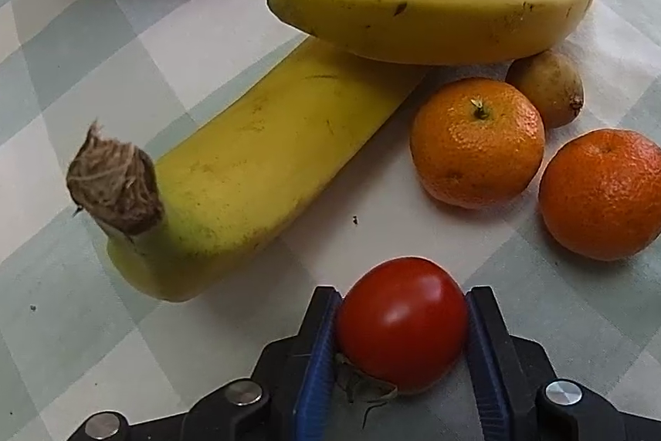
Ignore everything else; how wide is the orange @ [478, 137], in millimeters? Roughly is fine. About 36 millimeters.
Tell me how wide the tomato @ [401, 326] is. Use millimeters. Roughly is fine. Somewhere near 30 millimeters.
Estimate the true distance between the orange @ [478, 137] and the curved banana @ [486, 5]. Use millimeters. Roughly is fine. Around 34 millimeters.
